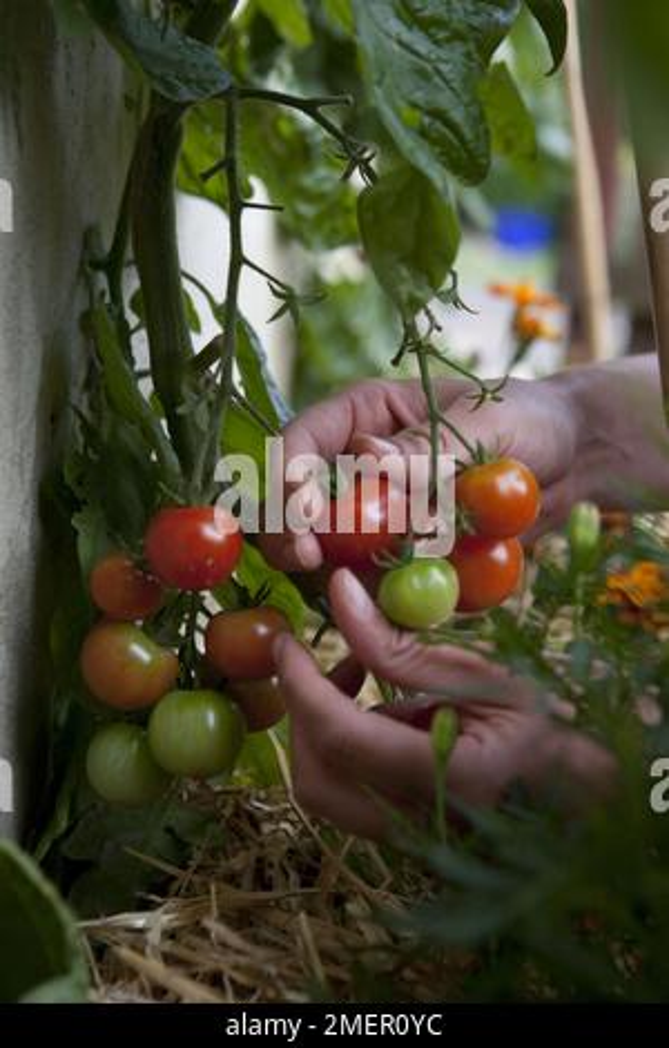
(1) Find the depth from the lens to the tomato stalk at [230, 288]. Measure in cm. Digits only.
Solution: 80.4
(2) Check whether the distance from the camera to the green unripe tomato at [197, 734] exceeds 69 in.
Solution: no
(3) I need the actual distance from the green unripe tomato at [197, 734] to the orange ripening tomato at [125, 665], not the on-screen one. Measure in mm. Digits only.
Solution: 36
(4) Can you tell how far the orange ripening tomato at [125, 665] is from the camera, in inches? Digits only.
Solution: 30.6
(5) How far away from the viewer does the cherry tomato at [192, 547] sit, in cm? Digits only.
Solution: 75.6
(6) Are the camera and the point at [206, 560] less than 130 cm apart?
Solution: yes
